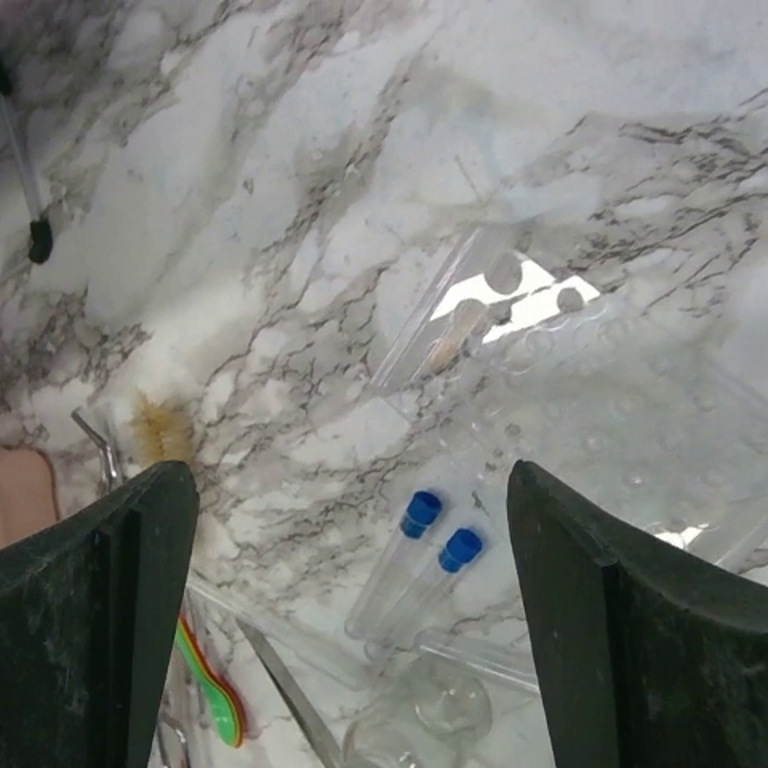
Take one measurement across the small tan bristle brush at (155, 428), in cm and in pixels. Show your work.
Physical span ≈ 3.1 cm
Edges: (132, 430), (191, 426)
Span in pixels = √((191 − 132)² + (430 − 426)²) = 59 px
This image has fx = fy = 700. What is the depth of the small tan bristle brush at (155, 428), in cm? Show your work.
Distance = focal length × physical span ÷ span in pixels = 700 × 3.1 ÷ 59 = 36.8 cm
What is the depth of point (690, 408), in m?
0.24
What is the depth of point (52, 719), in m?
0.08
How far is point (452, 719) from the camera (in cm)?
31.4
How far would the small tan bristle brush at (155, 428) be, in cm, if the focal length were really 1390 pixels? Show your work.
Distance = focal length × physical span ÷ span in pixels = 1390 × 3.1 ÷ 59 = 73.0 cm
